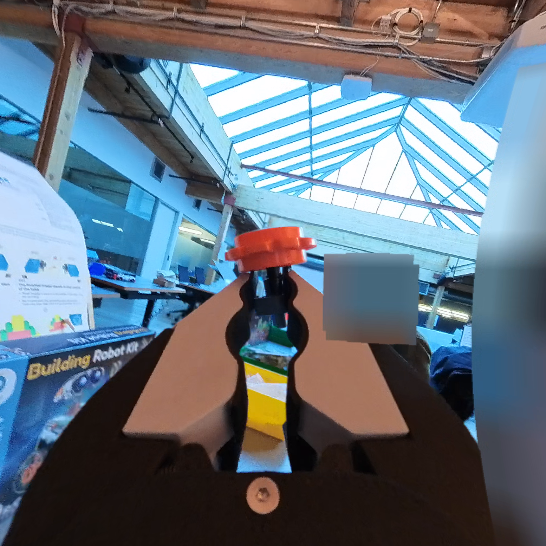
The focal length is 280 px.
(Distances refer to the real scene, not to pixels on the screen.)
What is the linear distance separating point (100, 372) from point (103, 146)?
5.702 meters

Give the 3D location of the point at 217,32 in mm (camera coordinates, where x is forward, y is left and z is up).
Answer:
(2589, 467, 1983)

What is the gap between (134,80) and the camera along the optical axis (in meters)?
4.362

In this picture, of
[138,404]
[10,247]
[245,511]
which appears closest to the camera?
[245,511]

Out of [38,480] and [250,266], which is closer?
[38,480]

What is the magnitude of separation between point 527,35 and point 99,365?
2364 mm

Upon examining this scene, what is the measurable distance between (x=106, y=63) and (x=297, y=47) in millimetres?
2899

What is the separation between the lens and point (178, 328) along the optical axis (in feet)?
0.305

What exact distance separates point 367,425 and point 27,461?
19.13 inches

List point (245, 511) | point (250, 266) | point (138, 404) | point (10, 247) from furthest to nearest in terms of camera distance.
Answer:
point (10, 247) → point (250, 266) → point (138, 404) → point (245, 511)

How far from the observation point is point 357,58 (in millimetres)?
2382

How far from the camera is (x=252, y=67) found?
105.46 inches

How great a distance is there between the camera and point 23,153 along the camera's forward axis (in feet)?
12.778

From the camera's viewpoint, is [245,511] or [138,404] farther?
[138,404]

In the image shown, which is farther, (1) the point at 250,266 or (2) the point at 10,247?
(2) the point at 10,247

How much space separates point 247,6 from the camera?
257.0 cm

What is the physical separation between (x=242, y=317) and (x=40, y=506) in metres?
0.067

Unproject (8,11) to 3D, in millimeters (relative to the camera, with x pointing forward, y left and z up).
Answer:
(2949, 2518, 2457)

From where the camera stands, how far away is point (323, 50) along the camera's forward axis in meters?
2.434

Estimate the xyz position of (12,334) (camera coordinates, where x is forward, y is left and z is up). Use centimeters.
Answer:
(41.8, 39.2, -9.7)

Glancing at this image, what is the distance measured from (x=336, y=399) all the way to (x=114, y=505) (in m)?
0.050

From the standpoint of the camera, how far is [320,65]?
245.7 cm

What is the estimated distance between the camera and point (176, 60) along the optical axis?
2.857m
